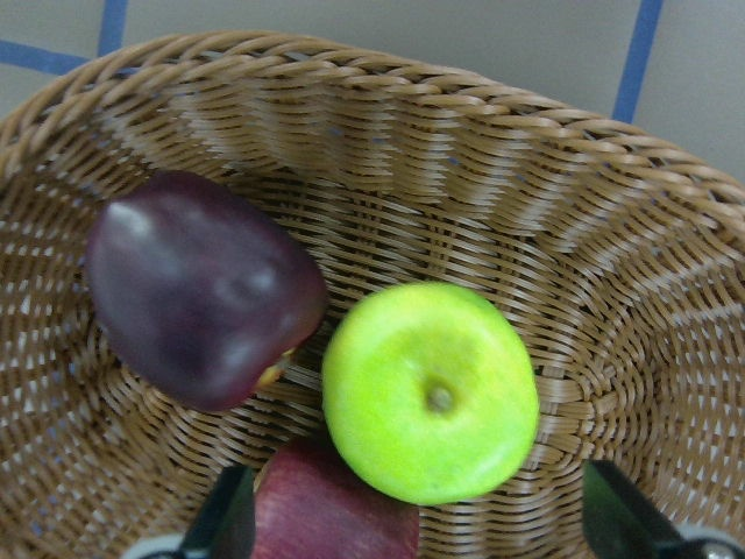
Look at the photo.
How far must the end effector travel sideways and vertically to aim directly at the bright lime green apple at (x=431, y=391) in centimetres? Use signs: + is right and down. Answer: [0.8, -1.4]
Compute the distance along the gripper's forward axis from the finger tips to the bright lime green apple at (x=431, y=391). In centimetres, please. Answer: 3.4
